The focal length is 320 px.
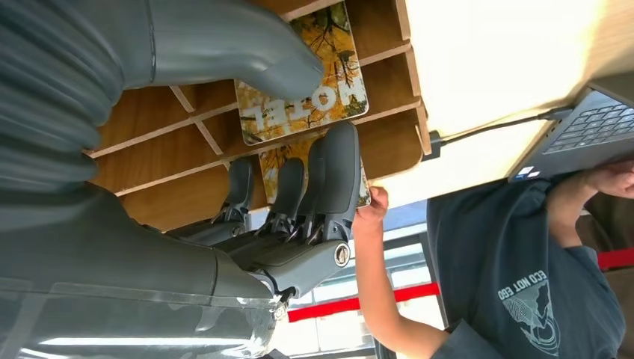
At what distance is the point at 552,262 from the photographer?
2.037 ft

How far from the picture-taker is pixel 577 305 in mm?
588

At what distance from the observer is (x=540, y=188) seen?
0.676m

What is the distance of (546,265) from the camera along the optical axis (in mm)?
618

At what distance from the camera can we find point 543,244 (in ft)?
2.065

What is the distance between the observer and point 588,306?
0.588 m

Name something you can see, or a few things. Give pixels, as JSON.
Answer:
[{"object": "orange card", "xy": [299, 114]}]

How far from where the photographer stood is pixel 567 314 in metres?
0.583

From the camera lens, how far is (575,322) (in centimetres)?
57.8
